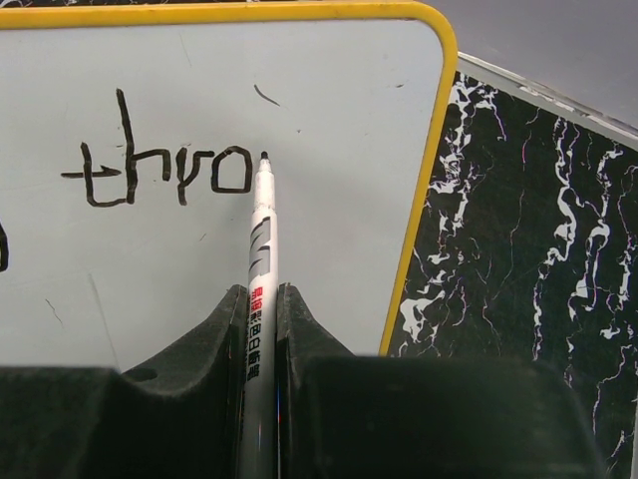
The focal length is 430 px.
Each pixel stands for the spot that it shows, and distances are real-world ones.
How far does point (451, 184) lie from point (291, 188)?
299 mm

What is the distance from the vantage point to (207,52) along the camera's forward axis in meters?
0.16

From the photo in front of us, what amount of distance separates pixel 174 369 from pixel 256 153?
12.3cm

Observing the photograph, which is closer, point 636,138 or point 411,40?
point 411,40

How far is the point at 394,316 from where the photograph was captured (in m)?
0.26

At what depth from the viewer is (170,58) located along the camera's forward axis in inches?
6.07

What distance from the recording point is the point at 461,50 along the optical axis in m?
0.53

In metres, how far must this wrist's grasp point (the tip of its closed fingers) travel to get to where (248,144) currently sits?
0.07

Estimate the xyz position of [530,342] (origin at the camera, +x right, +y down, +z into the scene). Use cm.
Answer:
(19.9, 9.8, 42.1)

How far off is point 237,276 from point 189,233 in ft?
0.12

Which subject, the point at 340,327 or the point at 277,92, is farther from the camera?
the point at 340,327

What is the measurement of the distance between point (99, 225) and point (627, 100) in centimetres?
59.4

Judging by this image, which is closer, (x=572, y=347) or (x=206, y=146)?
(x=206, y=146)

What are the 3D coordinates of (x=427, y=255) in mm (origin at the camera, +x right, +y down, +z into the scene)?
(103, 16, 424)

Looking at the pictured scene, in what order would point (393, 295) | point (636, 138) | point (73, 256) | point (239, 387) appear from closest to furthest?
point (239, 387) < point (73, 256) < point (393, 295) < point (636, 138)

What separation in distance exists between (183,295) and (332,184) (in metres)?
0.10

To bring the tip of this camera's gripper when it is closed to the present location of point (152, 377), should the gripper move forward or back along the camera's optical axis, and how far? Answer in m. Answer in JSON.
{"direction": "back", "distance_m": 0.076}

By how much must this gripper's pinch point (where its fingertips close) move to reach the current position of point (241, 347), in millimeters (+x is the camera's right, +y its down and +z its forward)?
(-1, 9, -38)

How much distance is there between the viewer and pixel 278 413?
0.333ft

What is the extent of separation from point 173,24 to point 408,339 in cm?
32.4

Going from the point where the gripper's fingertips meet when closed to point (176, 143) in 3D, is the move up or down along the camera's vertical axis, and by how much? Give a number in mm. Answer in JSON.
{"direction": "up", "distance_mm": 59}

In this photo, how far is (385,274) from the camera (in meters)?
0.24

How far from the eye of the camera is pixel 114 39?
0.15m

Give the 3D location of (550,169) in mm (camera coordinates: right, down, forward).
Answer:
(252, -77, 490)

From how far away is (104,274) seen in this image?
0.20 meters

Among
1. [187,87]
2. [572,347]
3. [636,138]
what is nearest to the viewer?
[187,87]

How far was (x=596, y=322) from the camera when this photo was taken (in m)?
0.45
